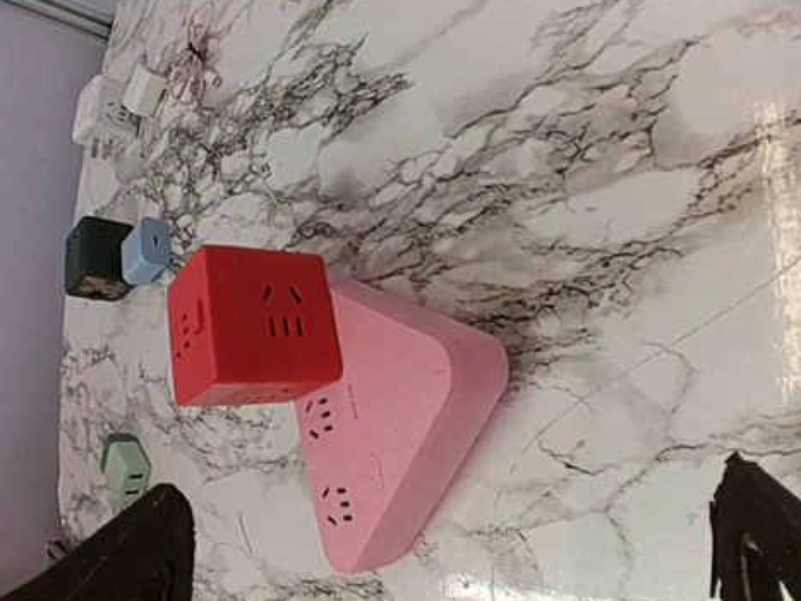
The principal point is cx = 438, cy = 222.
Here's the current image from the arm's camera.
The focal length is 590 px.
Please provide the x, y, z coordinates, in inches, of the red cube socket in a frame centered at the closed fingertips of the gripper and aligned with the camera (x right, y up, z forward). (-3.1, 0.6, 5.4)
